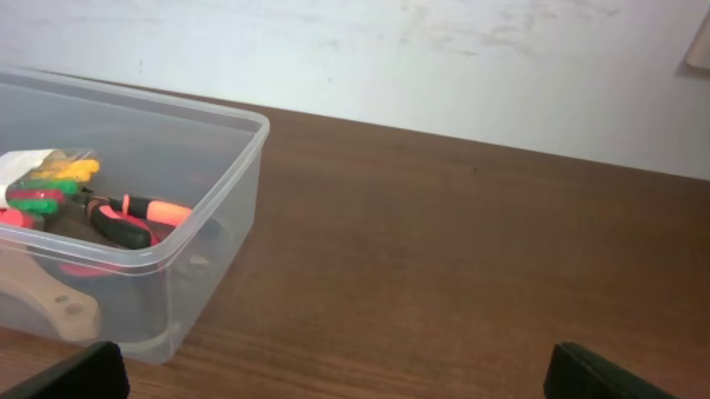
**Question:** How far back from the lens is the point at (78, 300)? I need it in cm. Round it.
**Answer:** 23

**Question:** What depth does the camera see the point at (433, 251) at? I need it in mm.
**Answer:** 406

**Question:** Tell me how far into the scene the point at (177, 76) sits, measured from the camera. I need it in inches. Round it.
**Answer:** 24

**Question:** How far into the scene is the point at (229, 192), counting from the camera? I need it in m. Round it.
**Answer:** 0.28

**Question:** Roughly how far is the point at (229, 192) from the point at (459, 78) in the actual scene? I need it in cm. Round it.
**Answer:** 40

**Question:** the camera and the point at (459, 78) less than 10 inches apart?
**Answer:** No.

